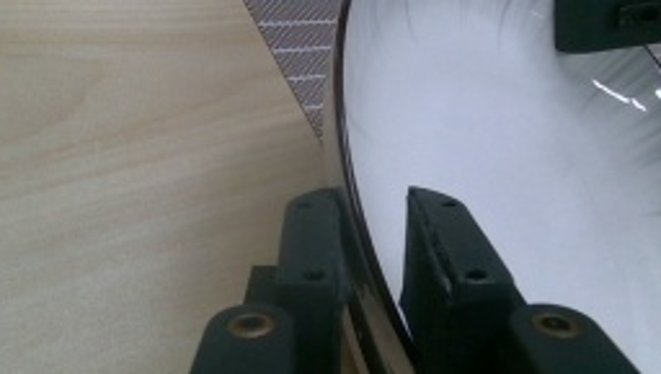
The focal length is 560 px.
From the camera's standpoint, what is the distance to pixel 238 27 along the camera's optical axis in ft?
0.661

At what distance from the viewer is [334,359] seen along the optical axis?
0.076 metres

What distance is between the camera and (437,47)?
17.4cm

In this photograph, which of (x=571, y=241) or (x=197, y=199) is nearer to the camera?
(x=197, y=199)

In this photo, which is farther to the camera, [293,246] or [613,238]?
[613,238]

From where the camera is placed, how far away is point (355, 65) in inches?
5.89

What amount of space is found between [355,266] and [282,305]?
21mm

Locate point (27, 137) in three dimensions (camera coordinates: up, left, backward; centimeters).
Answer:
(1.3, 8.0, -14.5)

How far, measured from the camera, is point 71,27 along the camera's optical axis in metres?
0.168

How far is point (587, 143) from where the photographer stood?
20.1 centimetres

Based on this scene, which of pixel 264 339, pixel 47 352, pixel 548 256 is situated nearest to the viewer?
pixel 264 339

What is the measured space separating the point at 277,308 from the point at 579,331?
0.037 metres

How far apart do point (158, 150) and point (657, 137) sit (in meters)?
0.175

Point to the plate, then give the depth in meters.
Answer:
(548, 187), 0.191 meters

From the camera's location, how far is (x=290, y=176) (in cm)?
17.9

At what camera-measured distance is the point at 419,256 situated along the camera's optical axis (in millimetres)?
87

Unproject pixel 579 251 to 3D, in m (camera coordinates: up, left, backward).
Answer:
(-0.022, -0.084, -0.189)

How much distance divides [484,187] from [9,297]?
0.136 metres
